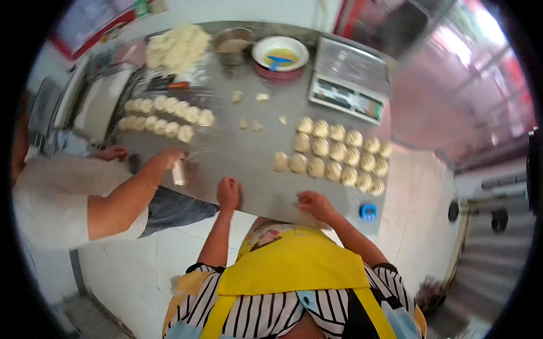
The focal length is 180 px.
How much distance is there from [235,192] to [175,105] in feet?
1.52

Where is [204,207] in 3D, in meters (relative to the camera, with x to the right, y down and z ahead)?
(-0.486, 0.245, 1.091)

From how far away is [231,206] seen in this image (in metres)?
0.52

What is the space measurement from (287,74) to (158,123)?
0.60 m

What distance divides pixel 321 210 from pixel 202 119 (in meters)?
0.54

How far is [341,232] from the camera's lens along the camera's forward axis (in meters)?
0.43

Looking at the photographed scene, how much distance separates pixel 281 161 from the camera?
0.59 m

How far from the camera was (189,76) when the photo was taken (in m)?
0.67

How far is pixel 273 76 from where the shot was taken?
71.5 cm

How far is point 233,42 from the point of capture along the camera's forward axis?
0.63 m

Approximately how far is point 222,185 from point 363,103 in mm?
624

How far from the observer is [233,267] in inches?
10.78

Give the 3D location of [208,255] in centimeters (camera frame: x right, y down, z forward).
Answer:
(-18.3, 22.4, 39.9)

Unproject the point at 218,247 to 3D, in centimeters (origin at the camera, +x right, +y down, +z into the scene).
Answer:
(-15.9, 20.9, 42.8)

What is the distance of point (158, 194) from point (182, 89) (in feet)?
1.57

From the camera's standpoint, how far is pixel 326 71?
23.39 inches

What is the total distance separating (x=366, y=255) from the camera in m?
0.37
